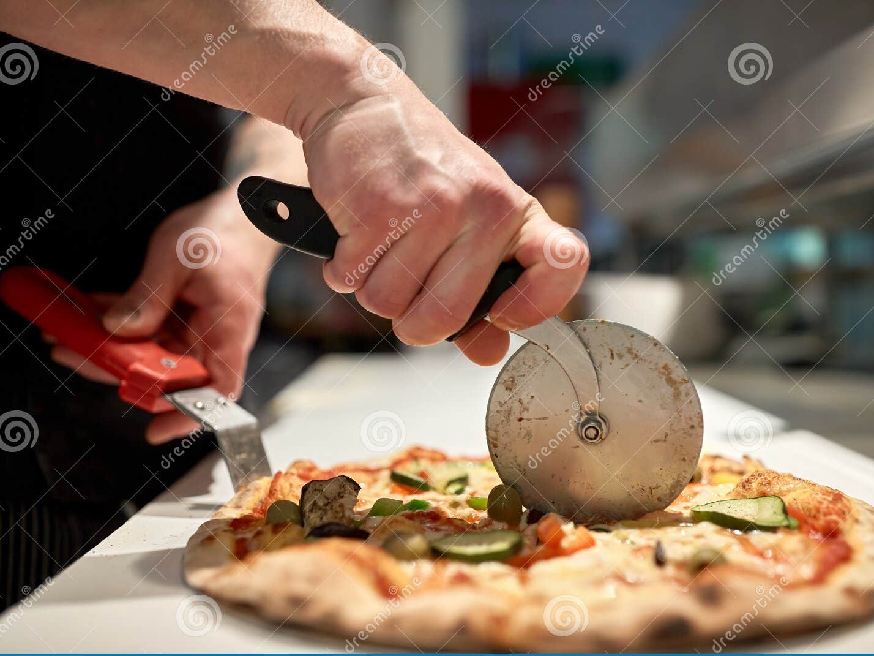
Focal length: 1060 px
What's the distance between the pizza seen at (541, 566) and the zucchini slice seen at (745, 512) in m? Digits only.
0.106
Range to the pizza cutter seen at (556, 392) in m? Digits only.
0.508
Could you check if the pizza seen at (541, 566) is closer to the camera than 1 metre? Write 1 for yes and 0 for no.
1
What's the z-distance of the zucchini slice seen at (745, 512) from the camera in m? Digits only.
0.476
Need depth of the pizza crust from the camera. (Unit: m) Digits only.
0.412
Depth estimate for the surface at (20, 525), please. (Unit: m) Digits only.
0.622
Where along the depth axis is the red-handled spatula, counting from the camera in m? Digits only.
0.582
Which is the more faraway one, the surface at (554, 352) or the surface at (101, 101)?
surface at (101, 101)
